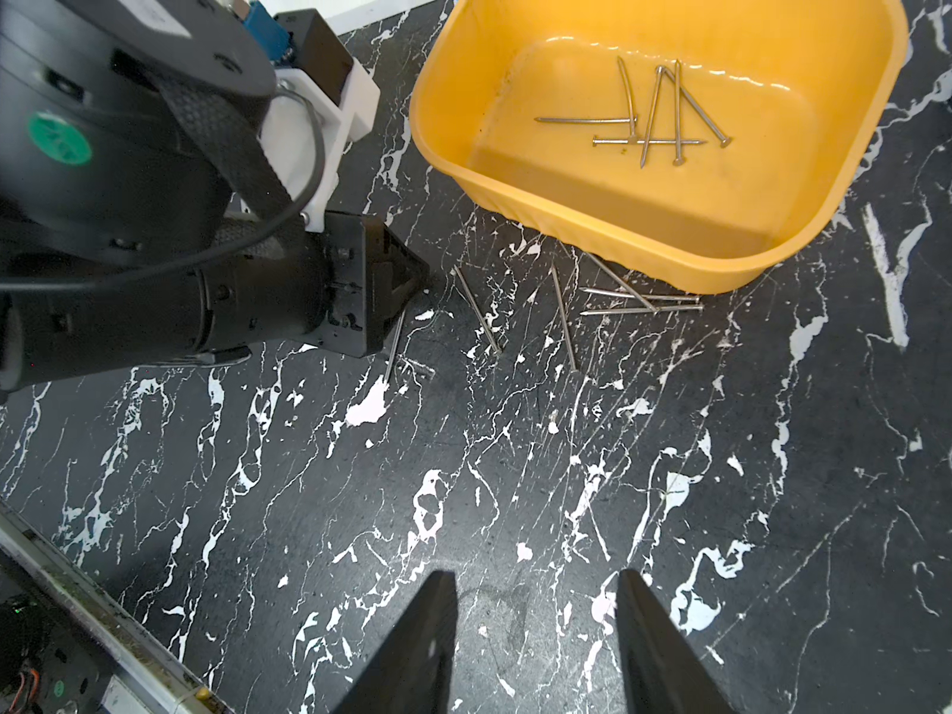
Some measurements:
How far should the hand move laterally to line up with the yellow box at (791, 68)?
6.0 inches to the right.
How far should the hand move laterally to line up with the nail at (601, 269)?
1.6 inches to the right.
How far should the hand move laterally to line up with the short grey metal rod at (458, 273)?
2.3 inches to the left.
